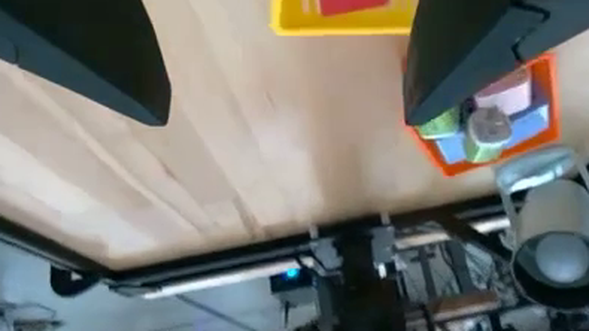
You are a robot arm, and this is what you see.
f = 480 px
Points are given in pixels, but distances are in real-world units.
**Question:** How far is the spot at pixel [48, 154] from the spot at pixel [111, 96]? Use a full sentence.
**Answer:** Measured point to point, the spot at pixel [48, 154] and the spot at pixel [111, 96] are 15.4 in apart.

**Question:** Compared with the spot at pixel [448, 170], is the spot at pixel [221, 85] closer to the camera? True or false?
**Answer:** true

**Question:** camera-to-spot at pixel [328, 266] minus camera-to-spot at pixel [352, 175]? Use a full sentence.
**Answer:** Depth-wise, the spot at pixel [328, 266] exceeds the spot at pixel [352, 175] by 6.6 in.

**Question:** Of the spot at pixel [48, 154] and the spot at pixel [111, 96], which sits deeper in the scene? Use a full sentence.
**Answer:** Checking the spot at pixel [48, 154] against the spot at pixel [111, 96], the farther from the camera turns out to be the spot at pixel [48, 154].

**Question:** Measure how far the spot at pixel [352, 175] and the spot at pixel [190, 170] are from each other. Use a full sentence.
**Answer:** The estimated distance from the spot at pixel [190, 170] to the spot at pixel [352, 175] is 7.4 in.

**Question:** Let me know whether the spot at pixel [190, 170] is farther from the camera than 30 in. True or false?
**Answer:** false

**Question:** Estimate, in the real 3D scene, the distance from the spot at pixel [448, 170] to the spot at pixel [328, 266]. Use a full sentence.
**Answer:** distance from the spot at pixel [448, 170] to the spot at pixel [328, 266] is roughly 12.8 in

